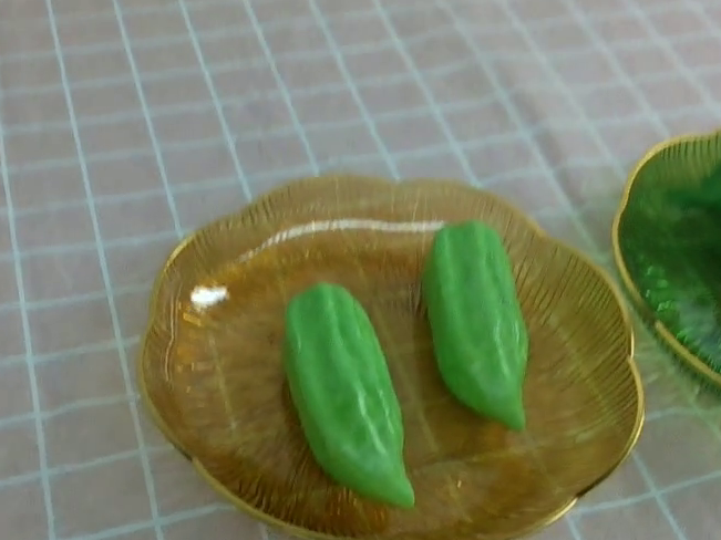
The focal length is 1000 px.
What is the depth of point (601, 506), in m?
0.483
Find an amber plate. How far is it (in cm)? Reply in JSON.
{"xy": [338, 229], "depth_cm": 55.1}
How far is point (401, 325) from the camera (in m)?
0.546
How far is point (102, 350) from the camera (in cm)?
53.2
